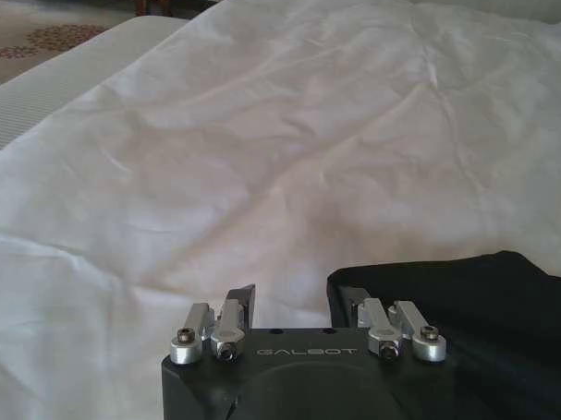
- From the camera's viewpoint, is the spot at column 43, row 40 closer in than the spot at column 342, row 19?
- No.
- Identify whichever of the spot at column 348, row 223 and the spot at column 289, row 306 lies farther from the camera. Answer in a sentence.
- Measured from the camera, the farther of the spot at column 348, row 223 and the spot at column 289, row 306 is the spot at column 348, row 223.
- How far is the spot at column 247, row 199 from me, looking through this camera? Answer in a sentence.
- Seen from the camera, the spot at column 247, row 199 lies at a depth of 0.327 m.
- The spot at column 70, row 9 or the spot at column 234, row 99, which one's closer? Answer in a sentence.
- Of the spot at column 234, row 99 and the spot at column 70, row 9, the lower depth value goes to the spot at column 234, row 99.
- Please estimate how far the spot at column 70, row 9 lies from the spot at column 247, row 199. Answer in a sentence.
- As the crow flies, the spot at column 70, row 9 to the spot at column 247, row 199 is 3.301 m.
